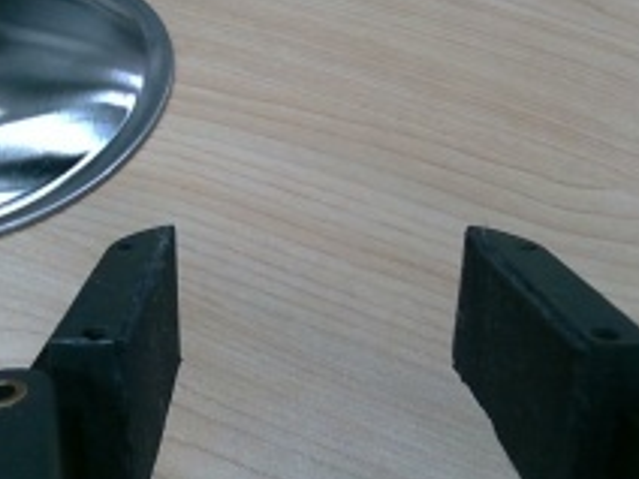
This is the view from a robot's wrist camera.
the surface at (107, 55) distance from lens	234 millimeters
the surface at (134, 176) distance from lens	210 millimeters
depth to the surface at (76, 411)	70 millimeters
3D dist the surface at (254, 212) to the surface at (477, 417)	87 millimeters
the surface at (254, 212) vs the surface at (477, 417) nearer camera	the surface at (477, 417)
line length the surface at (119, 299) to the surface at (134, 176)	139 millimeters
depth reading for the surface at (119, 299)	79 millimeters
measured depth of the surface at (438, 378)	174 millimeters
